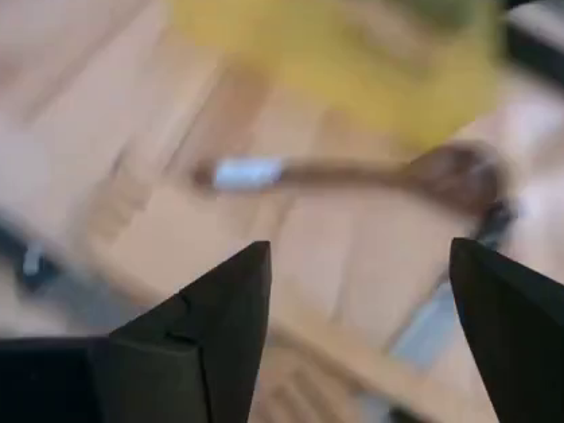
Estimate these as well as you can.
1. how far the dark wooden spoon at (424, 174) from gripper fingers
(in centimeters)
Around 23.2 cm.
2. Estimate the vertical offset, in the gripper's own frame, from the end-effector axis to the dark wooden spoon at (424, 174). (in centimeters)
Down 5.0 cm.
